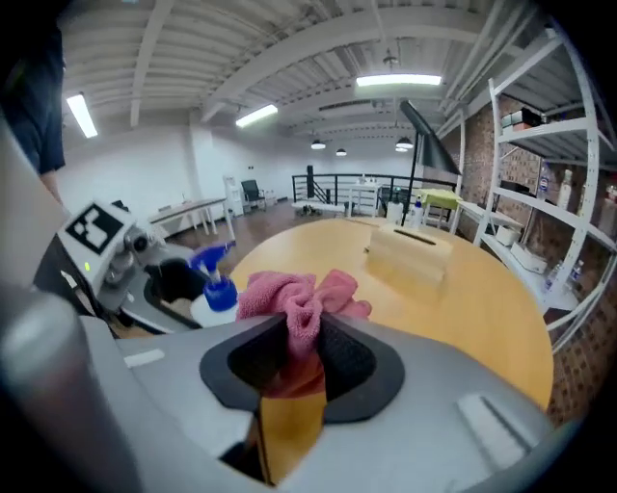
Q1. Please tell me the depth of the spot at pixel 230,201 as seen from the camera. A rough figure will do.
A1. 349 cm

Q2. Check which of the cloth near 288,294 and the spot at pixel 339,166 is farther from the camera.
A2. the spot at pixel 339,166

Q3. Tell me which of the spot at pixel 364,113 and the spot at pixel 431,298 is more distant from the lens.
A3. the spot at pixel 364,113

Q4. Say which is nearer to the lens: the spot at pixel 358,202 or the spot at pixel 277,185.
A4. the spot at pixel 358,202

Q5. What depth would a depth sensor at the camera report for the spot at pixel 403,153? A rough figure will do.
A5. 397 cm

Q6. Taking depth into account, what's the distance between the spot at pixel 277,185 and the cloth near 288,294? A rough figure will do.
A6. 503 cm

